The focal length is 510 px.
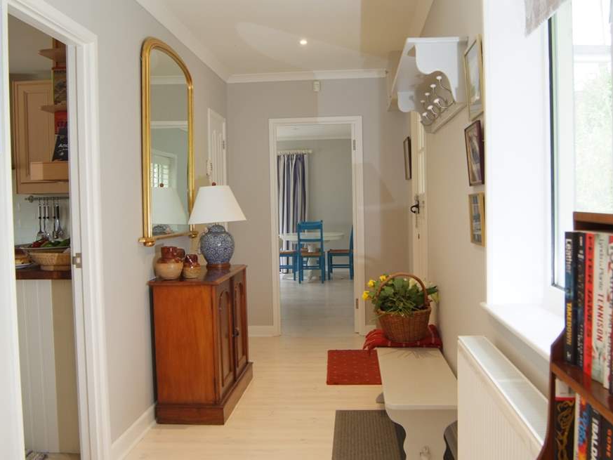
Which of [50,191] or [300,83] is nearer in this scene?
[50,191]

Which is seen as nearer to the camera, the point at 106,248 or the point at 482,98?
the point at 482,98

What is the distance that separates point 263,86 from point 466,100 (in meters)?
3.20

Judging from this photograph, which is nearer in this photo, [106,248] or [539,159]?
[539,159]

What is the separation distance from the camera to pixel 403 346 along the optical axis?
2.88 metres

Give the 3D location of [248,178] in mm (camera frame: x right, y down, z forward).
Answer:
(-578, -514, 5024)

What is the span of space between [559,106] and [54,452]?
2.78m

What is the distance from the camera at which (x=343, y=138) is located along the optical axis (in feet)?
31.3

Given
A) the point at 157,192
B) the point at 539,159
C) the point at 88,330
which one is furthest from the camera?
the point at 157,192

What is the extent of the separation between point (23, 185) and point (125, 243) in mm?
1127

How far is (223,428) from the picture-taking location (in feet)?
9.54

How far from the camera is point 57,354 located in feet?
8.34

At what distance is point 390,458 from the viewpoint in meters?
2.51

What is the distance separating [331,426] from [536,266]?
1.64 metres

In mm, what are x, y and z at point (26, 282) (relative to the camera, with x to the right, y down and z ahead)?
(-1407, 264, 2530)

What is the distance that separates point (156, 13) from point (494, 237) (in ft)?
8.11

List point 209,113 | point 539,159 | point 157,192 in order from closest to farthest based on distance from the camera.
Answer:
1. point 539,159
2. point 157,192
3. point 209,113

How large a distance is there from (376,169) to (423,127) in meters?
1.59

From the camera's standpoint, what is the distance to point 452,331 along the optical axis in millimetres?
2625

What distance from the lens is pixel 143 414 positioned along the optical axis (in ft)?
9.40

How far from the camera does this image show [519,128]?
177 centimetres

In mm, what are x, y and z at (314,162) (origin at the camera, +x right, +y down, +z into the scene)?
(156, -1282, 9693)

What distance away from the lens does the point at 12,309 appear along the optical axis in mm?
1803
